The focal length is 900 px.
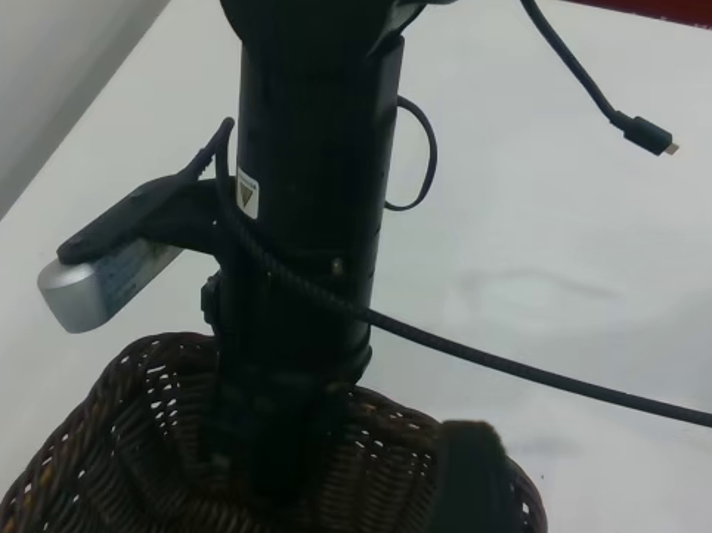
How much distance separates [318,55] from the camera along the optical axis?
0.332m

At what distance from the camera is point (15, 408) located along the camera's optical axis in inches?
24.62

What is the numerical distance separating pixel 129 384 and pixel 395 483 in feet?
0.509

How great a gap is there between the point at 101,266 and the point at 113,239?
1.3 cm

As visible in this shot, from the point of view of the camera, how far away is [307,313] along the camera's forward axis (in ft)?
1.359

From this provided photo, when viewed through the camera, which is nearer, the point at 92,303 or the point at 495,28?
the point at 92,303

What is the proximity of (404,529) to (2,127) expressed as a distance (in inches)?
22.00

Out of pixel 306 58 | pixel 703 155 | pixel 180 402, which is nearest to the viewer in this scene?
pixel 306 58

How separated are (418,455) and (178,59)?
0.520 meters

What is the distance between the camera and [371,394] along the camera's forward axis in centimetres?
47.7

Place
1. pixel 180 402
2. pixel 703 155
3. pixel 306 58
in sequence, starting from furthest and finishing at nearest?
pixel 703 155 → pixel 180 402 → pixel 306 58

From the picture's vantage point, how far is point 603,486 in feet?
1.845

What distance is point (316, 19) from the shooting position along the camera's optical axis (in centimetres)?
32.3

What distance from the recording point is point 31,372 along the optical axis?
64.3 cm

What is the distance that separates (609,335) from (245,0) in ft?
1.332

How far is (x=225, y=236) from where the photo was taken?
0.405m

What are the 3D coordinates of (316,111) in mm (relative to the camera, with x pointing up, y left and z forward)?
(60, 15, 349)

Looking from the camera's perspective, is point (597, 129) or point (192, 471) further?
point (597, 129)

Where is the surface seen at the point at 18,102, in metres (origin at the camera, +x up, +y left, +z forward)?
(0.152, 0.313, 0.850)

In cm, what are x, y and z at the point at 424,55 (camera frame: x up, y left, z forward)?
(19.4, -6.3, 83.5)

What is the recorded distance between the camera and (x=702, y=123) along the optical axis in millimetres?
761

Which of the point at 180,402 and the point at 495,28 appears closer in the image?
the point at 180,402

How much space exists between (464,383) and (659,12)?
80.6cm
